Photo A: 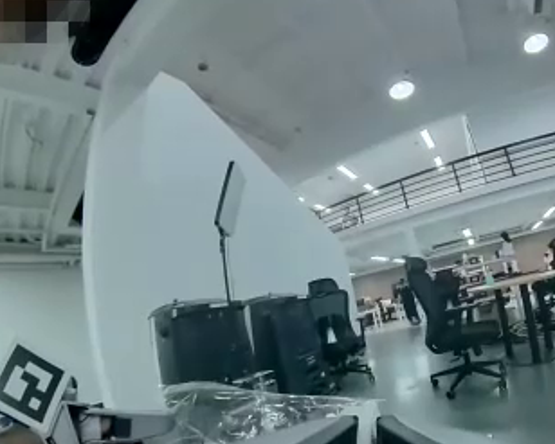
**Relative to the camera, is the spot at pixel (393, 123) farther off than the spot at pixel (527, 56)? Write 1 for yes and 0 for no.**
1

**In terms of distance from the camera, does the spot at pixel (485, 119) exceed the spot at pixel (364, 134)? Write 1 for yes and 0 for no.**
0

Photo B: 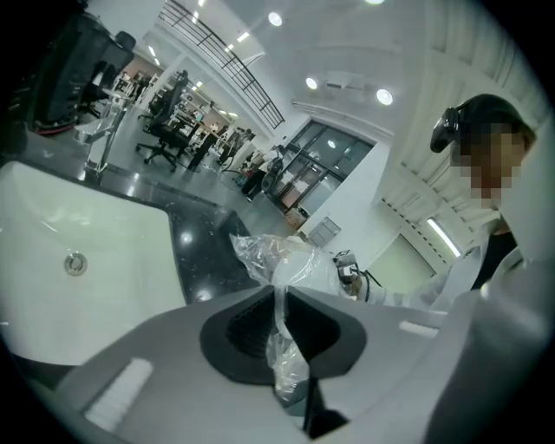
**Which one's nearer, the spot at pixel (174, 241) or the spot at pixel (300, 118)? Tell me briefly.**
Closer: the spot at pixel (174, 241)

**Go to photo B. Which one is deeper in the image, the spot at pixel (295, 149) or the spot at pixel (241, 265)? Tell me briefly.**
The spot at pixel (295, 149) is farther.

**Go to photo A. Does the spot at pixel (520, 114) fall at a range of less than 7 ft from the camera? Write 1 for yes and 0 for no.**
0

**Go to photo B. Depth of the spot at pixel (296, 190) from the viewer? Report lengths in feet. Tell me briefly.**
Estimated at 17.2 ft.

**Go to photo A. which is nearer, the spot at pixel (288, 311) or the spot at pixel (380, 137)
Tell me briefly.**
I'd say the spot at pixel (288, 311).

